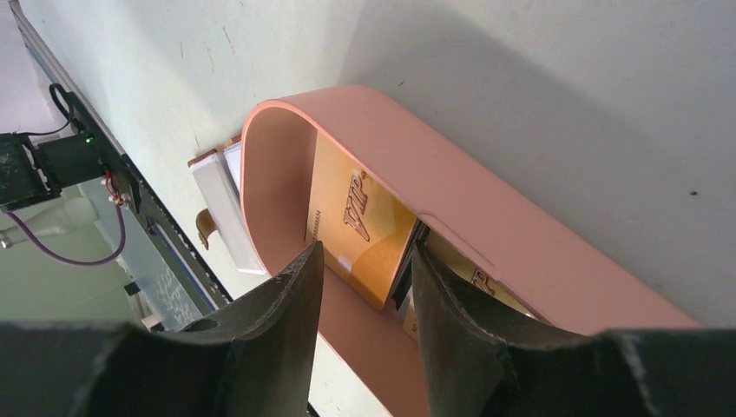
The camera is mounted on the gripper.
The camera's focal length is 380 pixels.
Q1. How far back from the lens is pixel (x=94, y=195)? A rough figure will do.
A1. Approximately 31 inches.

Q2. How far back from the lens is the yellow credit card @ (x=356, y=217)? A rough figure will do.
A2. Approximately 6 inches.

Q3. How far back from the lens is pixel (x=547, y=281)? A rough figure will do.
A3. Approximately 4 inches.

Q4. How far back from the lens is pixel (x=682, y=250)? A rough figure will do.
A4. Approximately 4 inches.

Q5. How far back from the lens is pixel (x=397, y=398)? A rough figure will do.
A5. Approximately 6 inches.

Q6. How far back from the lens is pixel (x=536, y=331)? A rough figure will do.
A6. Approximately 3 inches.

